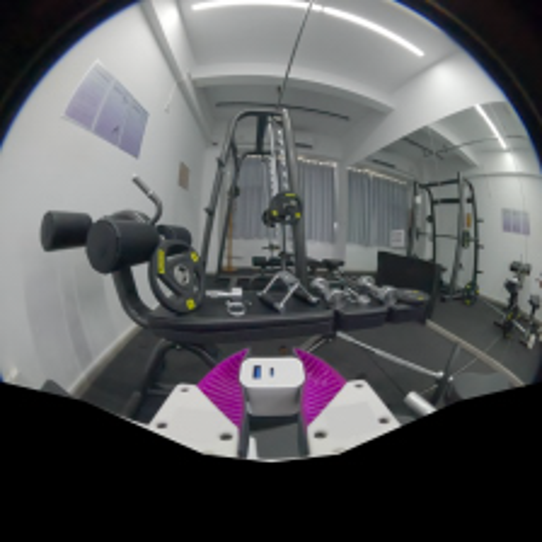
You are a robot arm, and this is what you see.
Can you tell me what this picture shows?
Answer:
A wide fisheye view of a gym with a black padded bench, weight plates and cable machines, with a gripper's purple fingers around a small white block with USB ports in the foreground.
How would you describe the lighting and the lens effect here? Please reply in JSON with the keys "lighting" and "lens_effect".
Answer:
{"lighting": "bright, from white ceiling strip lights", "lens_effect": "strong fisheye distortion with dark corners"}
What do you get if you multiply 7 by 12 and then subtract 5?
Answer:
79
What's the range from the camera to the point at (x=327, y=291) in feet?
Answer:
around 2.6 feet
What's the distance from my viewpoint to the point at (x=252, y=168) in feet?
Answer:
around 13.5 feet
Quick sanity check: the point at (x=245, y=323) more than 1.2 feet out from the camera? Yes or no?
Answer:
yes
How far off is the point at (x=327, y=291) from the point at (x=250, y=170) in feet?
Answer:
around 13.2 feet
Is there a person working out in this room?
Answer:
No, nobody is visible.
